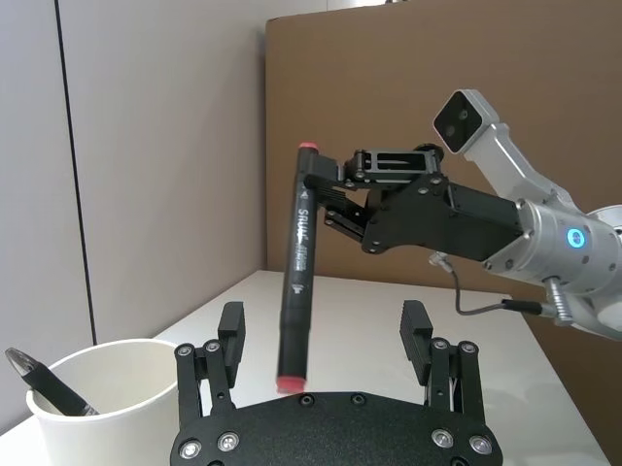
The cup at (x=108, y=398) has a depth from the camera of 26.5 centimeters.
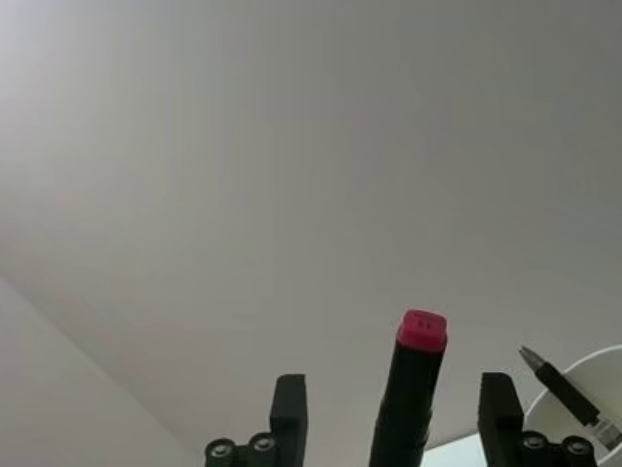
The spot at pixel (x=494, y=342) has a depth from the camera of 53.2 centimeters.
